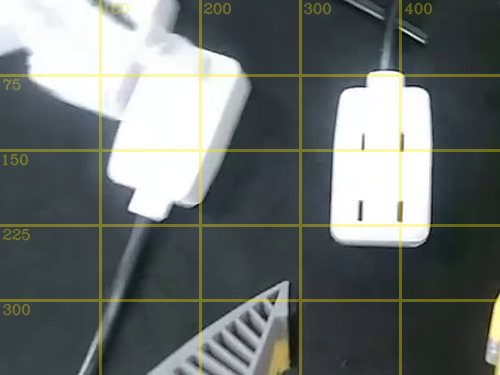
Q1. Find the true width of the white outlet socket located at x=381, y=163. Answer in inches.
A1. 1.2 in

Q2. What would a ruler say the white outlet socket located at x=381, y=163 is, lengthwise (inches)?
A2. 2.3 in

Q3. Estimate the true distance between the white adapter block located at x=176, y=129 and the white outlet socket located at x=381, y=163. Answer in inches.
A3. 2.5 in

